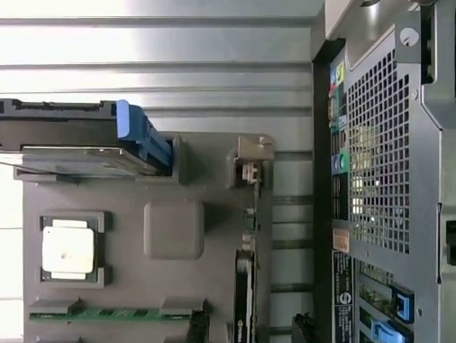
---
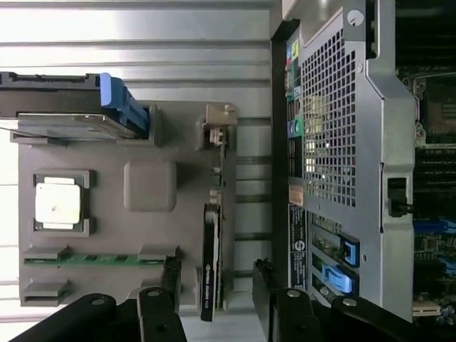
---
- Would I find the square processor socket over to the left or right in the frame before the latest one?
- left
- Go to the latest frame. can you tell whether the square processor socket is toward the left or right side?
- left
